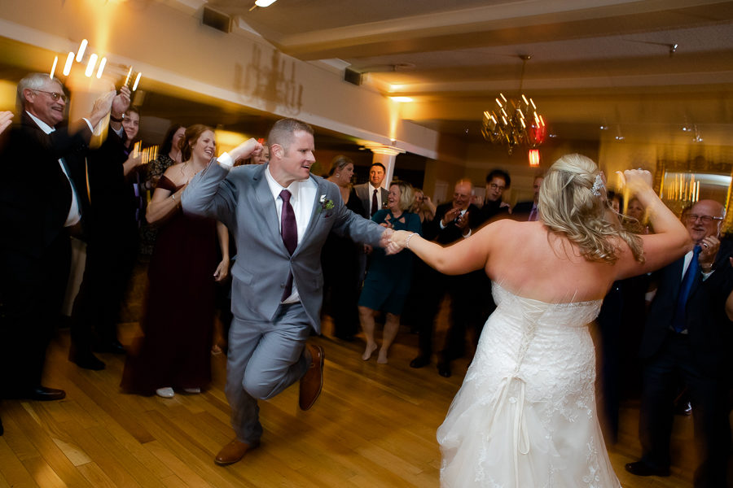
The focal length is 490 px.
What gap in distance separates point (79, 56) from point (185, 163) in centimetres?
318

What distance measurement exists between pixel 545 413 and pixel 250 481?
1.34 metres

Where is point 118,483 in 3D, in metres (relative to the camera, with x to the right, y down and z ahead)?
(-1.04, 1.00, 2.04)

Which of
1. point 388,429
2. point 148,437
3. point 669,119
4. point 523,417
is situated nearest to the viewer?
point 523,417

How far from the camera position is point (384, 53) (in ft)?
20.6

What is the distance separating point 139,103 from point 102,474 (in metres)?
5.58

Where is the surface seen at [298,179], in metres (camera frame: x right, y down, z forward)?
(-0.33, -0.31, 2.33)

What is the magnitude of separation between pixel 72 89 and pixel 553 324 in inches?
219

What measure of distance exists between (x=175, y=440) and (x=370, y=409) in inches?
47.6

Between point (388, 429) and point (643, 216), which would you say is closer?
point (388, 429)

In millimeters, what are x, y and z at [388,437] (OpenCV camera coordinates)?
(124, 1112, 2781)

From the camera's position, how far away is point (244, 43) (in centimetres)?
644

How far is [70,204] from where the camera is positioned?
2551 mm

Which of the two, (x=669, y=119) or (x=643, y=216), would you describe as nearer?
(x=643, y=216)

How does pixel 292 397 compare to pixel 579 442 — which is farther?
pixel 292 397

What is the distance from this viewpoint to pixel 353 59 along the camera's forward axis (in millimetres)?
7418

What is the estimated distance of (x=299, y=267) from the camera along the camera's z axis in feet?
7.55

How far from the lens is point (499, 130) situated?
6.46 m

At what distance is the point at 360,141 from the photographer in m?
8.88

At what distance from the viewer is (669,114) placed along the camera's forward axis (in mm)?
6621

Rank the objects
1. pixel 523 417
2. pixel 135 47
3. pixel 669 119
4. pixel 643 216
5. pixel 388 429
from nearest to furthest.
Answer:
1. pixel 523 417
2. pixel 388 429
3. pixel 643 216
4. pixel 135 47
5. pixel 669 119

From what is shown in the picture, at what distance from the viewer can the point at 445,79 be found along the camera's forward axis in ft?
25.5

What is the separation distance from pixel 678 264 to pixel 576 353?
4.42ft
